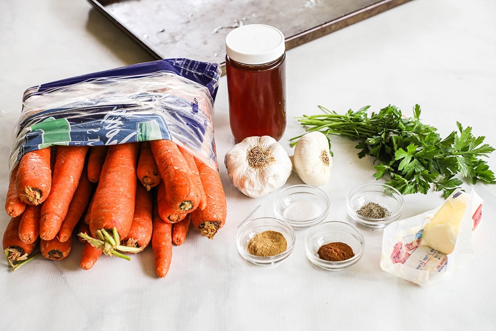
**Question:** How long is the glass jar of syrup seen at (x=256, y=81) at its longest point? Use cm. A rough figure will do.
**Answer:** 12

**Question:** How wide should I open the fingers to get around the glass jar of syrup seen at (x=256, y=81)? Use cm. A rough figure will do.
**Answer:** 6

**Question:** I'm about to grab the carrot seen at (x=116, y=191). How wide is it? Use cm. A rough figure will do.
**Answer:** 4

